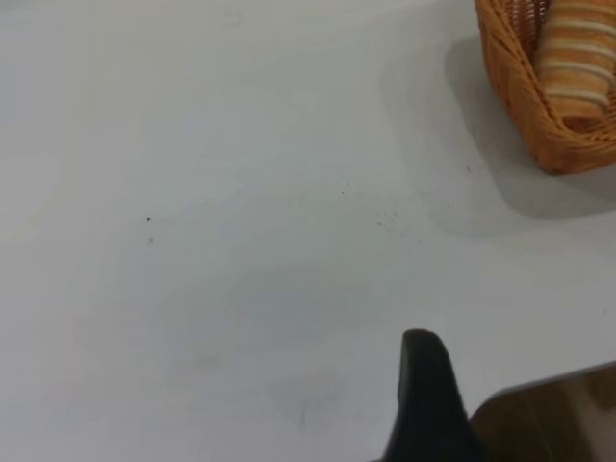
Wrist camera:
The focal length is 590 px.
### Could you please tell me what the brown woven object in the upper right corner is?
A basket

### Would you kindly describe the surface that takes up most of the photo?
A plain, whitish, lightly marked flat surface

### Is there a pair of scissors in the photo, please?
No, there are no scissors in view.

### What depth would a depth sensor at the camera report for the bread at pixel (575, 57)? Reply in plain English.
46.6 cm.

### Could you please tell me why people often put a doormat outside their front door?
People use a doormat so that they can wipe dirt and moisture off their shoes before going inside.

